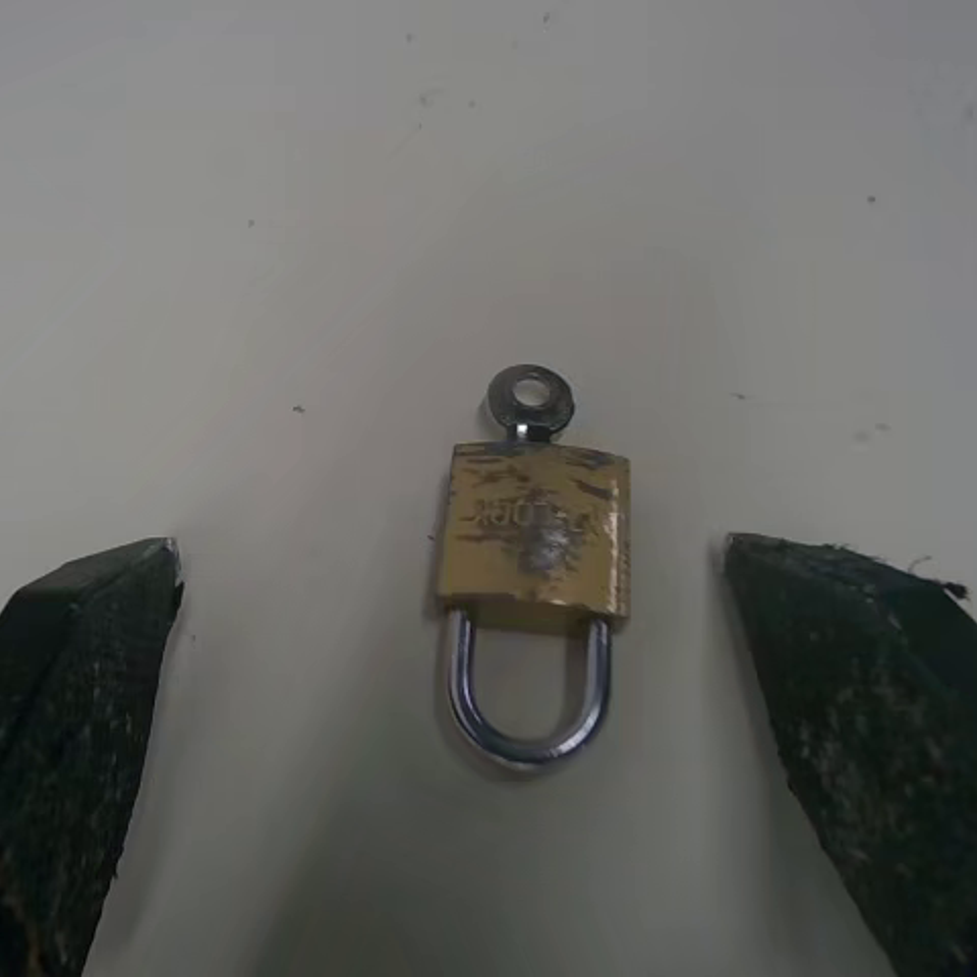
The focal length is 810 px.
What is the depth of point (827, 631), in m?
0.08
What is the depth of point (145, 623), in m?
0.09
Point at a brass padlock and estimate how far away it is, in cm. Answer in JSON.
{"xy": [538, 534], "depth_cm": 9.3}
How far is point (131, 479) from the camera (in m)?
0.12
